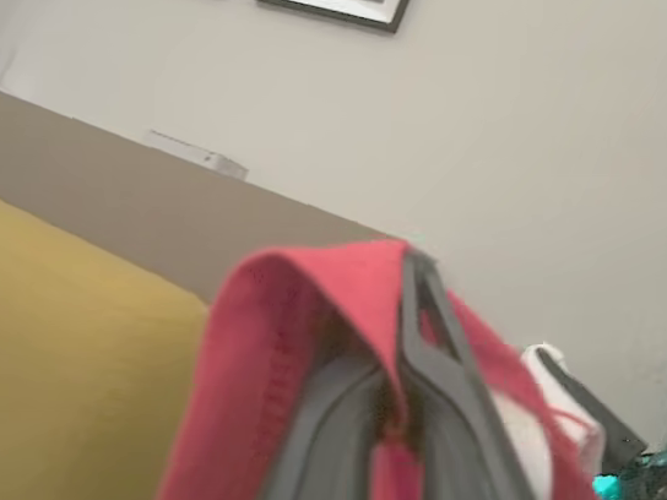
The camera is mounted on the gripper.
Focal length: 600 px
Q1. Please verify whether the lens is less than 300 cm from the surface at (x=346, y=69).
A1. yes

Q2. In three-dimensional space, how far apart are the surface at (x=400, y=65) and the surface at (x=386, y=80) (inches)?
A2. approximately 1.7 in

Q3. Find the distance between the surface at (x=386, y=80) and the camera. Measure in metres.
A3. approximately 1.321 m

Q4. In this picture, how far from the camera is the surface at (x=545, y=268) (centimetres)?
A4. approximately 113.8 cm

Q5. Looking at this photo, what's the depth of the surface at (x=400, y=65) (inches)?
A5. approximately 51.8 in

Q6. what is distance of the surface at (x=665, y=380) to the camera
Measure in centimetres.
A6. approximately 103.8 cm

